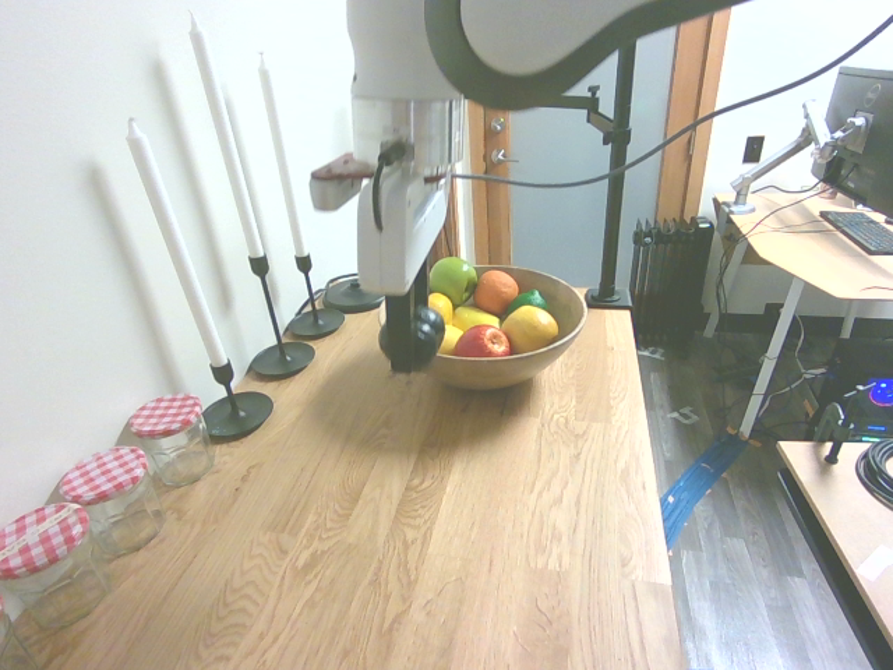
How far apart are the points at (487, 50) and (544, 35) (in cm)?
3.0
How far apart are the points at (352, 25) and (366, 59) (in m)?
0.02
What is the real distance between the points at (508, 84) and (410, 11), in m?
0.12
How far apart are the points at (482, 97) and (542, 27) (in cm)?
5.0
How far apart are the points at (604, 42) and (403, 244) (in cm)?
17.1
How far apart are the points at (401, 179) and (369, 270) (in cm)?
6.6
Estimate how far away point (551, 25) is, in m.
0.28
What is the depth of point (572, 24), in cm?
28.1
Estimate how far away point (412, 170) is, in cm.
40.8
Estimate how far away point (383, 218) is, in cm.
37.3
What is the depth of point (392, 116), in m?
0.39
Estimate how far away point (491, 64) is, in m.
0.29
